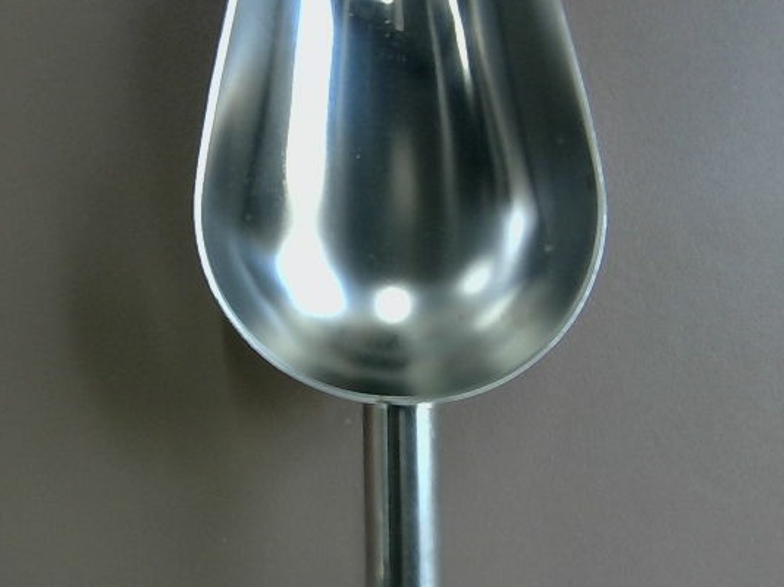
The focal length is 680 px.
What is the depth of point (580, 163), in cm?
16.0
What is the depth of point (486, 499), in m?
0.20
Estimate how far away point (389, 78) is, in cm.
17.0
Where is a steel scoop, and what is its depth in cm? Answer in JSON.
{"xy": [400, 209], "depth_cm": 16.8}
